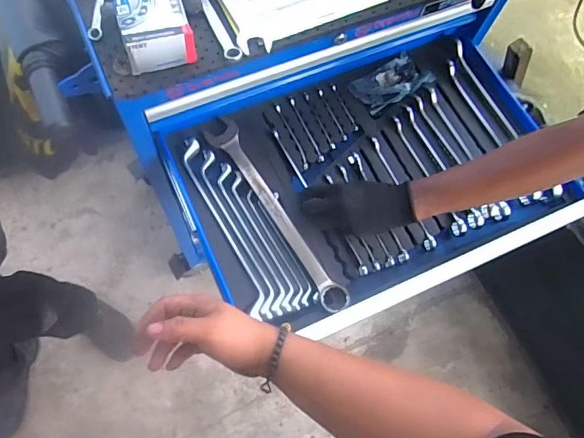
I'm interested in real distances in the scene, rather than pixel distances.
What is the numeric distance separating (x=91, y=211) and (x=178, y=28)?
1.134 meters

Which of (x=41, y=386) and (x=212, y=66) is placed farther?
(x=41, y=386)

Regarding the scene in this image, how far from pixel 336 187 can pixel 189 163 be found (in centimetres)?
24.4

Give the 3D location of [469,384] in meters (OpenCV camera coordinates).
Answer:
(0.535, 0.502, 1.406)

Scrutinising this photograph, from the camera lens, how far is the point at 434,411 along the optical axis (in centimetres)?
40.1

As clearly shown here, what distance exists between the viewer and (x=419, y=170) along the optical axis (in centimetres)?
75.8

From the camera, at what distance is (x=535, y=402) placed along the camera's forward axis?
4.687 feet

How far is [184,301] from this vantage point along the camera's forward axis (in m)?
0.466

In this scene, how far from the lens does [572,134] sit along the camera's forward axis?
54.8 centimetres

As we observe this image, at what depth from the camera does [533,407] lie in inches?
55.98

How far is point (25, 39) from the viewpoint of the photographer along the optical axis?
2.079 feet

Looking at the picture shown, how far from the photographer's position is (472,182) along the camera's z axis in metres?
0.618

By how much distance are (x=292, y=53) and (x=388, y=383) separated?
45.7cm

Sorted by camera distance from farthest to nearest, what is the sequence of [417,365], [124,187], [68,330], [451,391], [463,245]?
[124,187]
[417,365]
[68,330]
[463,245]
[451,391]

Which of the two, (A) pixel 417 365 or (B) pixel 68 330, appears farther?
(A) pixel 417 365

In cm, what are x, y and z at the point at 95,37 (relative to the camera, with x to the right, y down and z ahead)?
(-26.3, -24.3, 60.4)

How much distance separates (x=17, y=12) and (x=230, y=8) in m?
0.317

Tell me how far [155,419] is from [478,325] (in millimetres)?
988

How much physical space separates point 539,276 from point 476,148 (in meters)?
0.773

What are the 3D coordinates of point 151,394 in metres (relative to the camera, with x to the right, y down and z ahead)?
(-0.404, 0.506, 1.296)

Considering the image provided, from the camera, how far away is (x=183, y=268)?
1345 millimetres

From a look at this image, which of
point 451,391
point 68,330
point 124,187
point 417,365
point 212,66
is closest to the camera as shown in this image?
point 451,391
